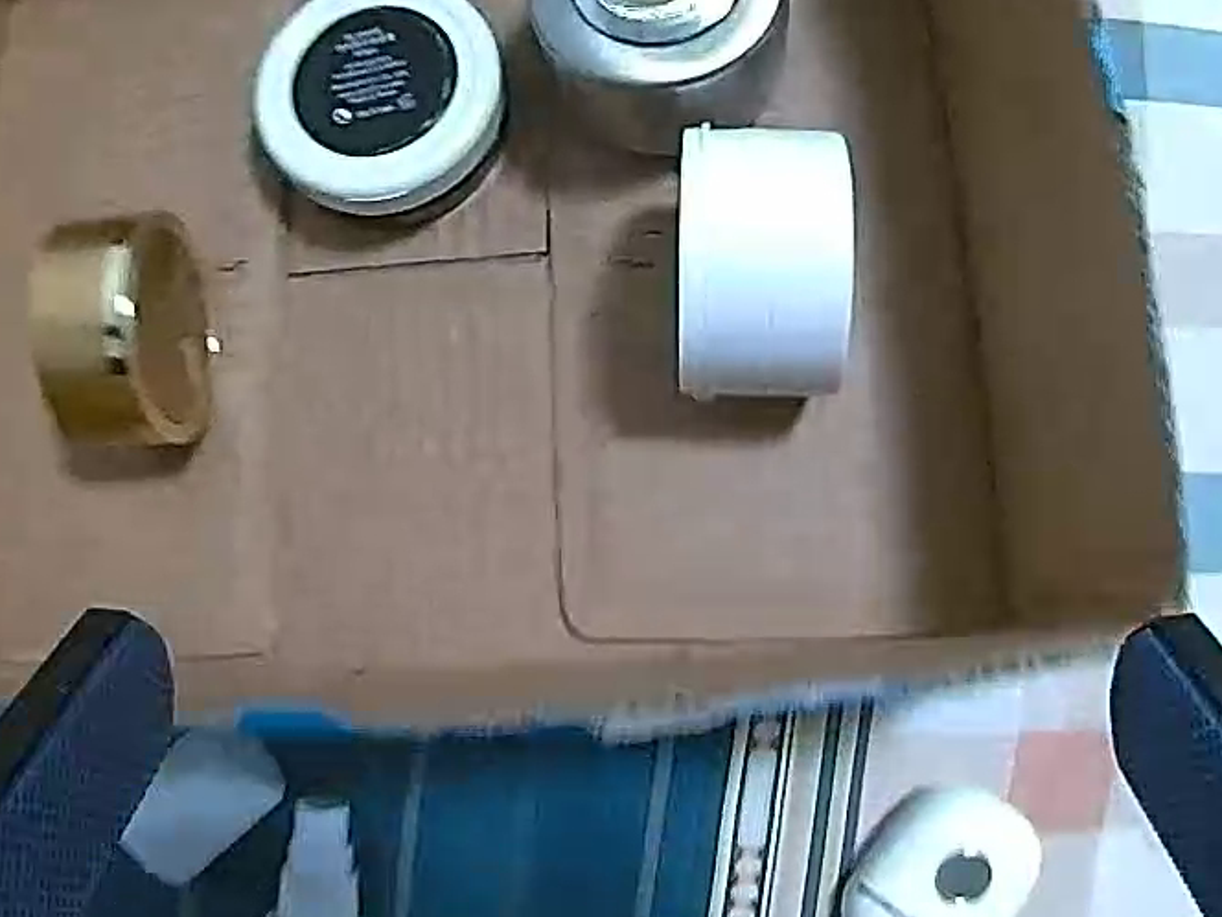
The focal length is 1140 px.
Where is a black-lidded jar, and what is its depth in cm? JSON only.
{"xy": [381, 85], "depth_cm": 28.9}
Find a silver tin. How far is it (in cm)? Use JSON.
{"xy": [656, 15], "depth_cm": 26.1}
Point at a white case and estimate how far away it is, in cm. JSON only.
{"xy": [930, 879], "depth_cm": 25.1}
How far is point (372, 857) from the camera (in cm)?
26.2
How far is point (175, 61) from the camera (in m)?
0.322
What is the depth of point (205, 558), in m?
0.282
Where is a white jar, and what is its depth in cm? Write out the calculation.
Location: (764, 260)
Opposite edges: (765, 127), (765, 400)
Size in pixels = 400 - 127 = 273 px
Physical size ~ 5.9 cm
Depth = focal length * physical size / size in pixels = 1140 * 5.9 / 273 = 24.6 cm
